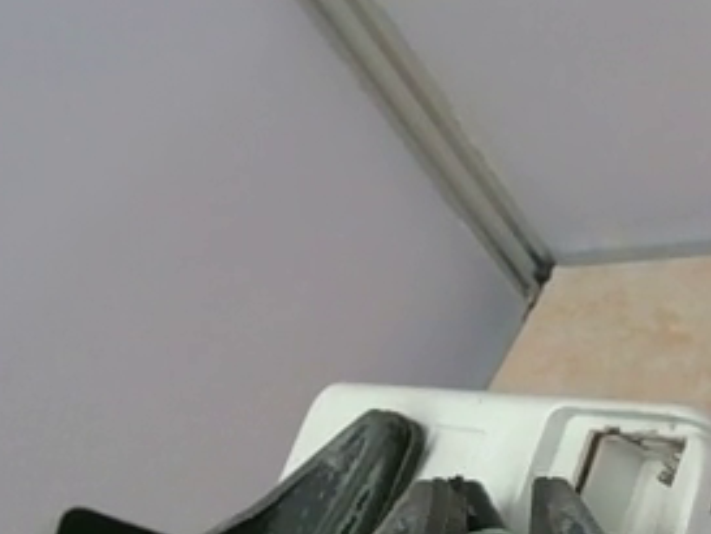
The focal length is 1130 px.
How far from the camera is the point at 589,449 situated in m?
0.15

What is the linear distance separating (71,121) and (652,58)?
1.169 feet

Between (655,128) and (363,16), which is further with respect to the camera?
(363,16)

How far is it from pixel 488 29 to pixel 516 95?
0.176ft

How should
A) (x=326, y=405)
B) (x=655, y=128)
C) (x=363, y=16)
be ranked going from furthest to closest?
(x=363, y=16), (x=655, y=128), (x=326, y=405)

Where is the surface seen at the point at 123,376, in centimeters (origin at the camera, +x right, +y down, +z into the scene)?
(-13.5, 6.7, 69.8)

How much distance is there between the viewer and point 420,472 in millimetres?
188

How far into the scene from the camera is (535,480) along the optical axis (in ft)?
0.52

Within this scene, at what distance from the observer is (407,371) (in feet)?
2.78

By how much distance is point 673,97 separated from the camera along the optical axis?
2.386 feet

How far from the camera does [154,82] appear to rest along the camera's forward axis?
0.73 metres

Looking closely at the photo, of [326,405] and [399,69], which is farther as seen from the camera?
[399,69]

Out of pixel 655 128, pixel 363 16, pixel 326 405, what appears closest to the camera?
pixel 326 405

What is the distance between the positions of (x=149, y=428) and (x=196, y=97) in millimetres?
211

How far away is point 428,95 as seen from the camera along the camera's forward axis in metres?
0.85

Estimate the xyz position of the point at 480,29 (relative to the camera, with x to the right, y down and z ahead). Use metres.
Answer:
(0.088, -0.161, 0.778)

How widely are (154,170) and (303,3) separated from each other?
0.567 feet

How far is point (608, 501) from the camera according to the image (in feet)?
0.48

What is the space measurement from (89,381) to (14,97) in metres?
0.17

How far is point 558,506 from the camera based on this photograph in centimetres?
12.8

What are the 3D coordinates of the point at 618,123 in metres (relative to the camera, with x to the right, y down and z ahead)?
(0.183, -0.099, 0.770)

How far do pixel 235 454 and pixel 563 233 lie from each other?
0.32 meters
